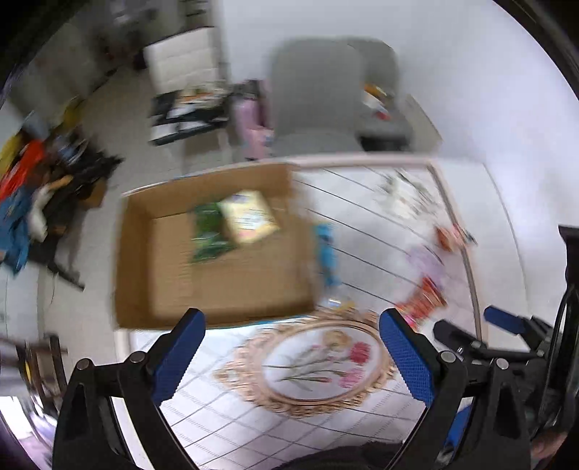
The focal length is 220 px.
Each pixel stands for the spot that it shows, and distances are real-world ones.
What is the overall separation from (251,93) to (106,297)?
1.49 m

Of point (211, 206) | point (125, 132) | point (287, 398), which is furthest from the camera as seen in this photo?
point (125, 132)

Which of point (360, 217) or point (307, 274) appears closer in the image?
point (307, 274)

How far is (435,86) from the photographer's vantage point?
0.68m

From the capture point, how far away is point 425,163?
20.44 inches

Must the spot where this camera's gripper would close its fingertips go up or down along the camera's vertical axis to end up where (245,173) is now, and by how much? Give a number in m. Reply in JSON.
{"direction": "up", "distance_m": 0.161}

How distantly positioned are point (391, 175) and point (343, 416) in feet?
1.81

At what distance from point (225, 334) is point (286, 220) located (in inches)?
9.83

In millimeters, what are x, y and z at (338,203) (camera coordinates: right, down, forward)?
(101, -92, 464)

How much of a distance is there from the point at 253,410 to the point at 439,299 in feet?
1.41

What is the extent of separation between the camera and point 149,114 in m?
1.57

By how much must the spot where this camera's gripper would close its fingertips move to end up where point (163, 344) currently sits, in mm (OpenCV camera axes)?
(-55, 8, -53)

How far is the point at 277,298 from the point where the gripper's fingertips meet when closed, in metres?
0.27

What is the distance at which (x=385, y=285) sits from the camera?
1.348 feet

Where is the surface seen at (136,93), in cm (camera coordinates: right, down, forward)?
(-193.1, -191.0, 174.9)

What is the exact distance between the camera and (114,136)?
149.0 cm

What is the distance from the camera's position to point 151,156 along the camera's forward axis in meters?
1.38

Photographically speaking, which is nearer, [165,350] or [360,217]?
[165,350]

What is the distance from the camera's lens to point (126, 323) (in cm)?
28.7

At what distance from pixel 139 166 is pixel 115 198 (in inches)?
12.26

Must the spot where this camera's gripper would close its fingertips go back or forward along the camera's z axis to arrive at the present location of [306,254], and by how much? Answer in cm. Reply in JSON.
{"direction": "forward", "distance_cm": 22.2}

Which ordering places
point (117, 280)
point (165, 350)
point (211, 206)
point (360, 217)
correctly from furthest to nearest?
point (360, 217) → point (211, 206) → point (117, 280) → point (165, 350)

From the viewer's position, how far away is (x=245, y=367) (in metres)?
0.36

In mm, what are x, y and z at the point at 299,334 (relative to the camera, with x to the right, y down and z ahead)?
(15, 160, 379)

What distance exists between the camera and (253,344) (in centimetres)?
37.1

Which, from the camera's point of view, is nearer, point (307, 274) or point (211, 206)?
point (307, 274)

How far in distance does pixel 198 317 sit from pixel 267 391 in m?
0.33
